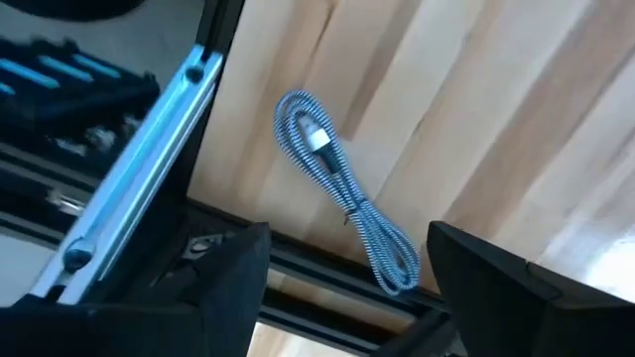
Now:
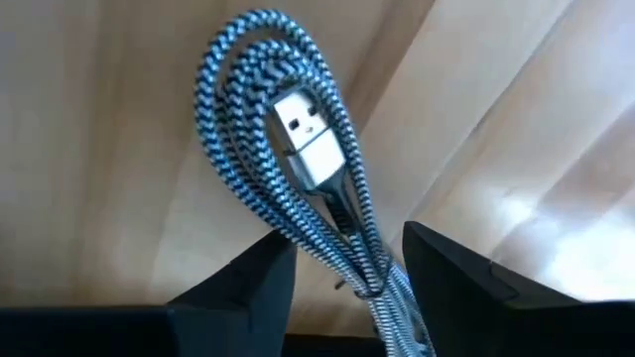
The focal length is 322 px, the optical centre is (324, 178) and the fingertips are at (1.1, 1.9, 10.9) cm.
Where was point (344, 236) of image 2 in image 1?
[332, 174]
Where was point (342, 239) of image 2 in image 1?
[331, 176]
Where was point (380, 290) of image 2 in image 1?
[355, 208]
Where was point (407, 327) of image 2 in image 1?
[385, 249]
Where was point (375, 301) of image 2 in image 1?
[353, 216]
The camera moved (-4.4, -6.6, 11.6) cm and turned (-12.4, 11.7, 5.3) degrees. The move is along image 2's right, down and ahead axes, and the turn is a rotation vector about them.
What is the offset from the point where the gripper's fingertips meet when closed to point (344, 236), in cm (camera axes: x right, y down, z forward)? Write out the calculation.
Same point in image 1: (332, 174)
Lens distortion: small
Without the rotation = (332, 174) rotated by (12.4, -11.7, -5.3) degrees = (261, 105)
Parallax in y = 105 − 236 = -131 px
Pixels from centre = 105 − 178 = -73 px
Depth = (focal length × move down − pixels from centre × move ahead) ÷ parallax = (322 × (-6.6) − (-73) × 11.6) ÷ (-131) = (-2125.2 − (-846.8)) ÷ (-131) = -1278.4 ÷ (-131) = 9.8 cm
Right of the camera = (x − centre x) × depth ÷ focal length = (344 − 324) × 9.8 ÷ 322 = 0.6 cm
Down from the camera = (y − centre y) × depth ÷ focal length = (236 − 178) × 9.8 ÷ 322 = 1.8 cm
From the fingertips = (right, down, depth) − fingertips = (0.6, 1.8, 9.8) − (1.1, 1.9, 10.9) = (-0.5, -0.1, -1.1) cm
Between the fingers? yes
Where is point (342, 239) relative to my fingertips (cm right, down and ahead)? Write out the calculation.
Same point in image 1: (331, 176)
Lens distortion: small
Without the rotation = (331, 176) rotated by (12.4, -11.7, -5.3) degrees = (260, 107)
Parallax in y = 107 − 239 = -132 px
Pixels from centre = 107 − 178 = -71 px
Depth = (focal length × move down − pixels from centre × move ahead) ÷ parallax = (322 × (-6.6) − (-71) × 11.6) ÷ (-132) = (-2125.2 − (-823.6)) ÷ (-132) = -1301.6 ÷ (-132) = 9.9 cm
Right of the camera = (x − centre x) × depth ÷ focal length = (342 − 324) × 9.9 ÷ 322 = 0.6 cm
Down from the camera = (y − centre y) × depth ÷ focal length = (239 − 178) × 9.9 ÷ 322 = 1.9 cm
From the fingertips = (right, down, depth) − fingertips = (0.6, 1.9, 9.9) − (1.1, 1.9, 10.9) = (-0.5, 0.0, -1.0) cm
Between the fingers? yes
